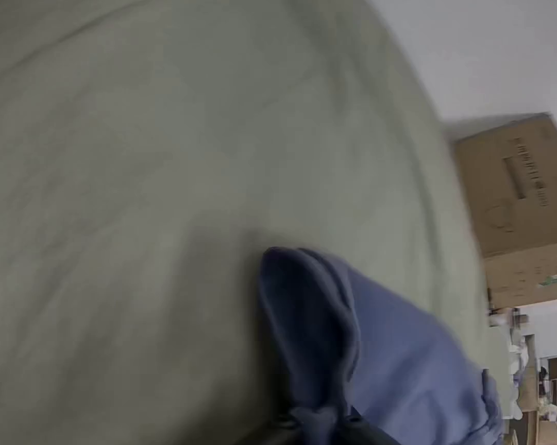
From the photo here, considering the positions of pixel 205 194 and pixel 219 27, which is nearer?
pixel 205 194

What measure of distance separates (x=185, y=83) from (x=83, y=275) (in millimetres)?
90

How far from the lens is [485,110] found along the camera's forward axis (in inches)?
37.84

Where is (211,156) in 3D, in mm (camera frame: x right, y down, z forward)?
(-28, -27, 118)

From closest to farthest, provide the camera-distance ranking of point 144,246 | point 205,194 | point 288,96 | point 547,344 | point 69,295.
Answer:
point 69,295, point 144,246, point 205,194, point 288,96, point 547,344

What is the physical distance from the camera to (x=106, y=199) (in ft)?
0.267

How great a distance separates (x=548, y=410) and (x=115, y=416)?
10.482ft

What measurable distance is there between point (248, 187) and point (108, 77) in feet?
0.247

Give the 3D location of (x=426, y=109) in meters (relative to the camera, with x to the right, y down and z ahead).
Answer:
(0.446, -0.376, 0.808)

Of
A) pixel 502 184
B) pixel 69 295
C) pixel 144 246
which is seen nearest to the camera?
pixel 69 295

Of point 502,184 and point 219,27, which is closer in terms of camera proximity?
point 219,27

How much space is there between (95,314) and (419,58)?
46.18 inches

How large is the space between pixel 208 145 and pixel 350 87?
8.47 inches

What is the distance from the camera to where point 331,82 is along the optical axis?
243mm

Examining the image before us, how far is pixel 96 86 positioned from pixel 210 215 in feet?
0.221

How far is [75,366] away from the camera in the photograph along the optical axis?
59mm

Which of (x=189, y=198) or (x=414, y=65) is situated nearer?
(x=189, y=198)

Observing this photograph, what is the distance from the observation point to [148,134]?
99 mm

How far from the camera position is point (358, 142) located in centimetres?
24.5

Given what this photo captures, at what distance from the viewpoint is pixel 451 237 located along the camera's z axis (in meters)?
0.472

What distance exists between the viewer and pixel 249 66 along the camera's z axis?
0.159m

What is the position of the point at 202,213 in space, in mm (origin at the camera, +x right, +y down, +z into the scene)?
(-28, -4, 108)

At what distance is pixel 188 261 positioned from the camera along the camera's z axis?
0.097m
